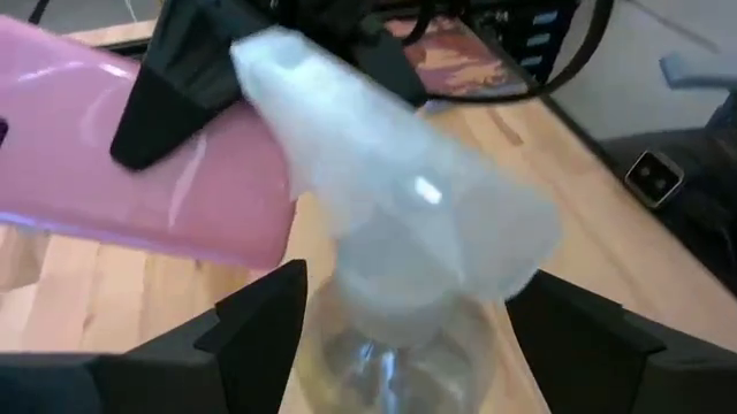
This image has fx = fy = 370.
Q1. For this frame, decide whether the end effector is aligned with the pink phone near (203, 207) to within 2 in.
A1. nope

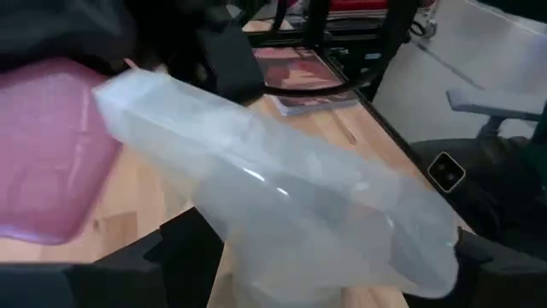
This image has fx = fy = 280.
Q2. For this frame, decide whether the end effector is aligned with the pink case near (60, 148) to within 2 in.
A2. nope

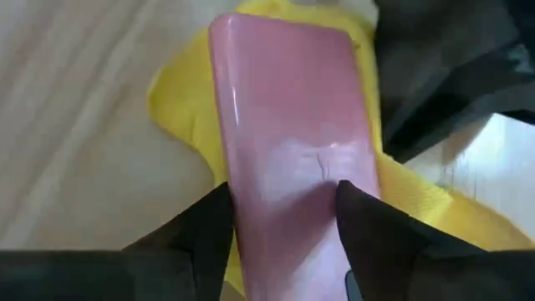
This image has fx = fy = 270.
Q3. For this frame, decide whether the end effector is aligned with the yellow cloth near (182, 112) to within 1 in.
A3. nope

